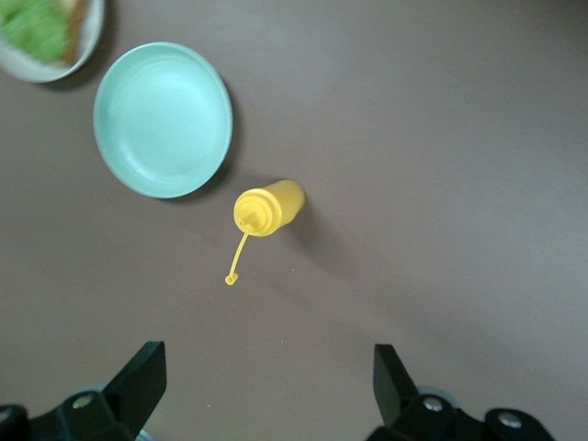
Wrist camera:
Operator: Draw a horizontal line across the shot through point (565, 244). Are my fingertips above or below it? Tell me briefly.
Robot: The fingertips appear below point (565, 244) in the shot.
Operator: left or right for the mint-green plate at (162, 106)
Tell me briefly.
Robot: I'm going with left.
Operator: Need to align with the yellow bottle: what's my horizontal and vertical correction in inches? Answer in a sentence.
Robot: The move is 0.6 inches to the left and 2.1 inches up.
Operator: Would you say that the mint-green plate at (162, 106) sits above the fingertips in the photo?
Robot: Yes.
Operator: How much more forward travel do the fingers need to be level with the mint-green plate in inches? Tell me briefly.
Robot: 13.5 inches or so.
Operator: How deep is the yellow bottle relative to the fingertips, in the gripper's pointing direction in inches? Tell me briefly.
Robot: Still 6.6 inches.
